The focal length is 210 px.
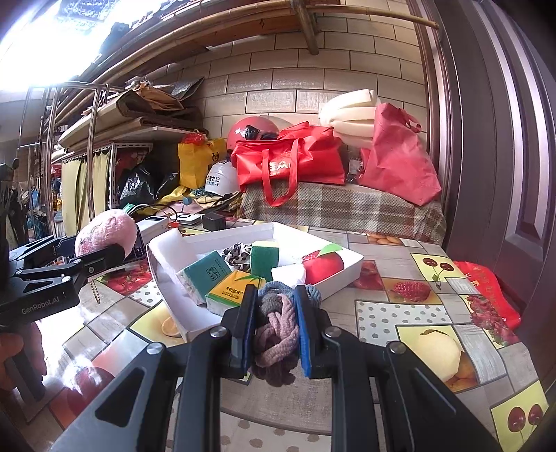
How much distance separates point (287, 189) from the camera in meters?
0.713

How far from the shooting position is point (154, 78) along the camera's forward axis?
1106 millimetres

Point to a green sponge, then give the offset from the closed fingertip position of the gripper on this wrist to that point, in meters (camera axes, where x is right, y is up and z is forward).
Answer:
(264, 257), offset (-0.018, 0.004, 0.190)

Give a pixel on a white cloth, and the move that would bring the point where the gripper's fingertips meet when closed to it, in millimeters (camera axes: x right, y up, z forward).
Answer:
(288, 275), offset (17, -16, 154)

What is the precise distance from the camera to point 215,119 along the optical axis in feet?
3.542

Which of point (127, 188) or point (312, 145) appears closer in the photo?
point (312, 145)

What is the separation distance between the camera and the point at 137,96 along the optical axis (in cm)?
62.1

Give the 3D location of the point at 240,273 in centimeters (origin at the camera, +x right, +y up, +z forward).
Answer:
(-4.9, -5.3, 29.3)

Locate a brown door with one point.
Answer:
(504, 139)

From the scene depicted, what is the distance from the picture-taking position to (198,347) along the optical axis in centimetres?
6.5

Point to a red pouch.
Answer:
[487, 296]

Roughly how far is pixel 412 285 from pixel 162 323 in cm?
40.3

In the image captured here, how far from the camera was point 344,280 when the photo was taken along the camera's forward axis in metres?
0.314

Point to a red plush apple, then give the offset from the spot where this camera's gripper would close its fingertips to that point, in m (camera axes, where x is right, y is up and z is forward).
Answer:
[323,266], offset (0.067, -0.007, 0.167)

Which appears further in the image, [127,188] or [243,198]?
[127,188]

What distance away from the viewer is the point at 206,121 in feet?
3.598

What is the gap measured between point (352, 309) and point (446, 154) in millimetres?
733

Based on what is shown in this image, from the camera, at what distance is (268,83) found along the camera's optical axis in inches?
37.07

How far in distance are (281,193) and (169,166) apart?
2.732 ft

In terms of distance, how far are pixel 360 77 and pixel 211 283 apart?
113.3 centimetres

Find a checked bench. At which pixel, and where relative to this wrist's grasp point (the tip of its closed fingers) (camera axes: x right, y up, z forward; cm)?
(341, 209), offset (21.7, 12.5, 55.9)

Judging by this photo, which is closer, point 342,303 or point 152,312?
point 152,312

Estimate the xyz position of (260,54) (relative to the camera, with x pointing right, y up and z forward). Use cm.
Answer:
(-8.8, 102.7, 89.4)
